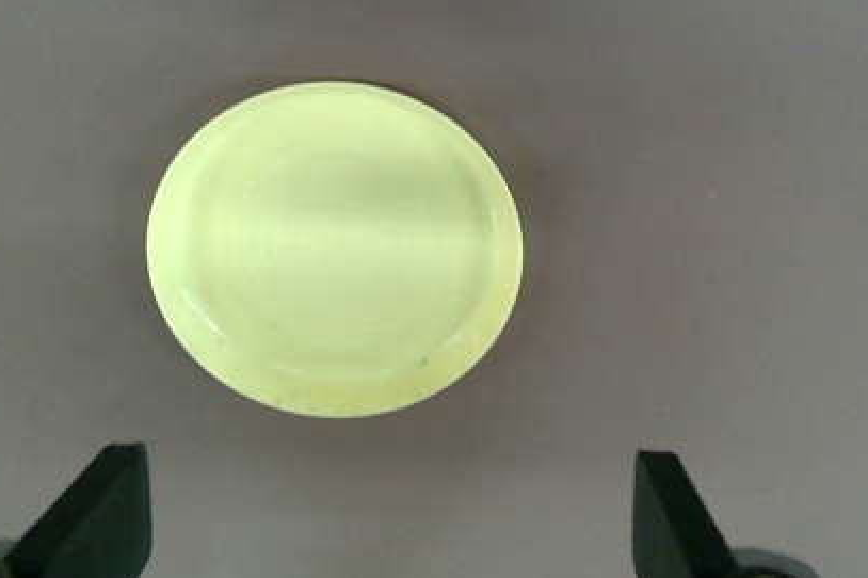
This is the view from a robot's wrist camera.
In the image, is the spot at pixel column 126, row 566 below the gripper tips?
Yes.
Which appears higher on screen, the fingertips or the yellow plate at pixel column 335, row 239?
The yellow plate at pixel column 335, row 239 is higher in the shot.
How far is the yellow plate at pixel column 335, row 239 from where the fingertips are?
267 mm in a straight line.
